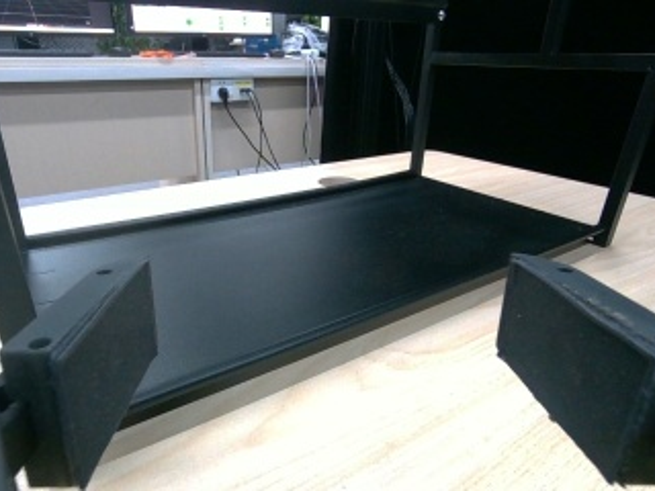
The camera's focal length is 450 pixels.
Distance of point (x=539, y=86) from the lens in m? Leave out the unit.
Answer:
1.07
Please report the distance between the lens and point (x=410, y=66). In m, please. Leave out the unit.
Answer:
1.31
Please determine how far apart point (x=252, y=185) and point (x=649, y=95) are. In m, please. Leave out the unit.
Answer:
0.30
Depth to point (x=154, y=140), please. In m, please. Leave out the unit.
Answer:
1.33
